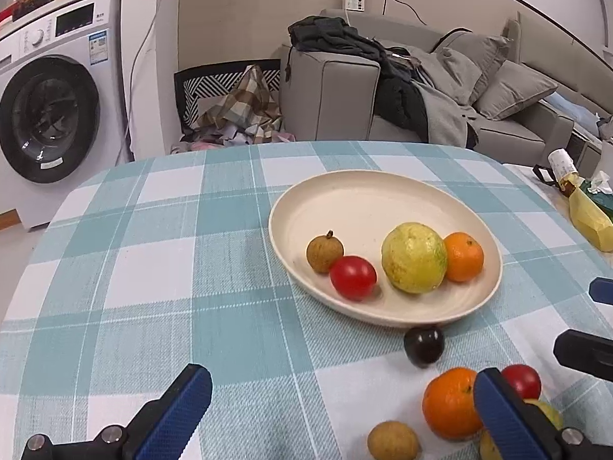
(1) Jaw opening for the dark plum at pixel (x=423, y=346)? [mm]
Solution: 31 millimeters
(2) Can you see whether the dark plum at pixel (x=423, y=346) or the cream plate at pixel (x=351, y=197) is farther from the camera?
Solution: the cream plate
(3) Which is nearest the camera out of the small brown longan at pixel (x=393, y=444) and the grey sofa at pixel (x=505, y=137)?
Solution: the small brown longan
